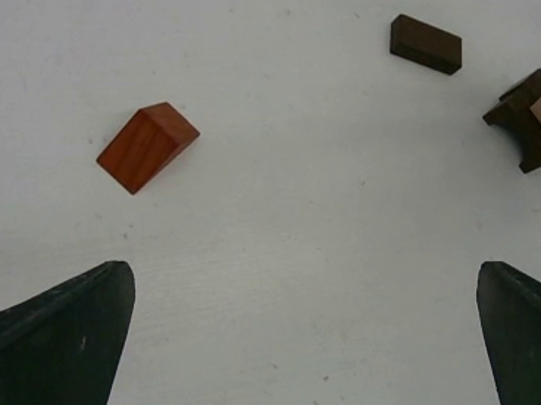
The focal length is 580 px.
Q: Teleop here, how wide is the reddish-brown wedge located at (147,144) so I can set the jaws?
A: 3 centimetres
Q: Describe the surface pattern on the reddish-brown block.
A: Wood grain
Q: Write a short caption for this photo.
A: Wooden blocks scattered on a pale surface beneath a gripper.
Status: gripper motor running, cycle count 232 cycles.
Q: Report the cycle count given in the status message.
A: The cycle count is 232 cycles.
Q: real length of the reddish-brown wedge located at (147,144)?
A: 6 centimetres
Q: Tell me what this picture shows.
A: A pale, lightly speckled surface holds a reddish-brown wooden block, a small dark brown block and a dark brown notched piece at the right edge, with two dark gripper fingers in the lower corners.
